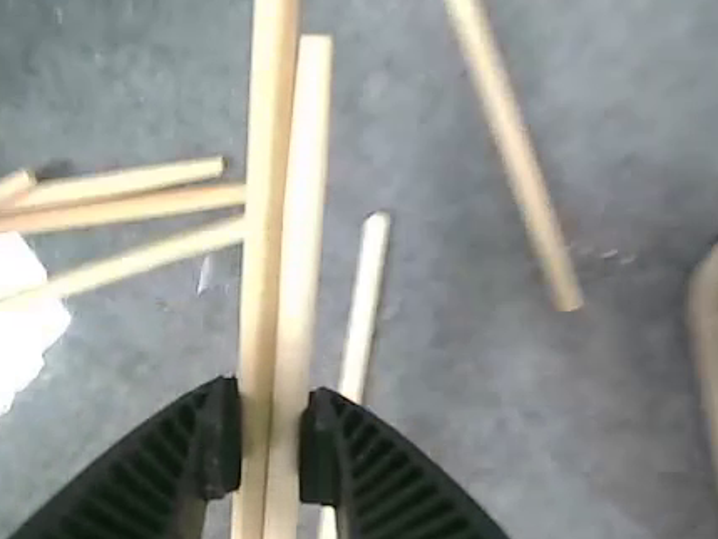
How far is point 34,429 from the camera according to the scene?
0.20 metres

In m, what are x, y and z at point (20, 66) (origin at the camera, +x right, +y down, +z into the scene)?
(-0.086, -0.051, 0.189)

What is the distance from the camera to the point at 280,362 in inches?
5.27

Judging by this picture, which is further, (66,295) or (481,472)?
(481,472)

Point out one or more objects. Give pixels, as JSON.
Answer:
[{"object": "wooden chopstick", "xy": [273, 134]}]

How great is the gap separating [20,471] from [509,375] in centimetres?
14.0

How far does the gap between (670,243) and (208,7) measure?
14.0 cm

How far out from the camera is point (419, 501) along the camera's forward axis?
101 millimetres

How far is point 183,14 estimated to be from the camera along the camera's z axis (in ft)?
0.63

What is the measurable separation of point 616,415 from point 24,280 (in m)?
0.17

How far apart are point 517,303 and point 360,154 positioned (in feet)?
0.20

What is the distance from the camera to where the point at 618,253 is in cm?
21.3

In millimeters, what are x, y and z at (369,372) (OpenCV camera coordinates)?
(3, 29, 212)

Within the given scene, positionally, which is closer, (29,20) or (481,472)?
(29,20)

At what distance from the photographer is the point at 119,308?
202 millimetres

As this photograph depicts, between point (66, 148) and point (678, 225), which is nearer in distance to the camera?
point (66, 148)

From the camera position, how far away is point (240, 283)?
0.670 ft

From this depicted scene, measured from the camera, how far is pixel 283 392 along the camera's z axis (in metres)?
0.13
